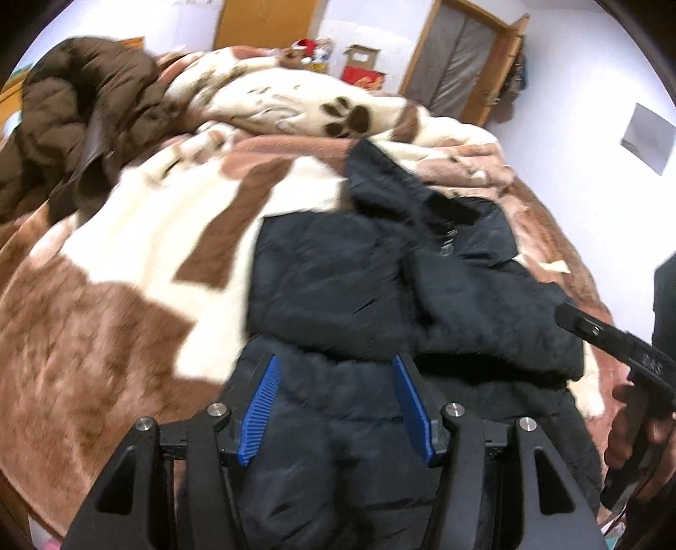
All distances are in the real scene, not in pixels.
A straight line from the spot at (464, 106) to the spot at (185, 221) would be 325.2 centimetres long.
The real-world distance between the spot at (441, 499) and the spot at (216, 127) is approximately 61.1 centimetres.
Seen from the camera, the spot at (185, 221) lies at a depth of 30.9 centimetres.
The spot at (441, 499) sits 4.3 centimetres from the camera.
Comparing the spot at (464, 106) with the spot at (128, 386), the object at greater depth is the spot at (464, 106).
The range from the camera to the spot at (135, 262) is 24.2 centimetres.
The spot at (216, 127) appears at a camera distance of 42.5 centimetres.
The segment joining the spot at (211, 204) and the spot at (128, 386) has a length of 27.8 centimetres.
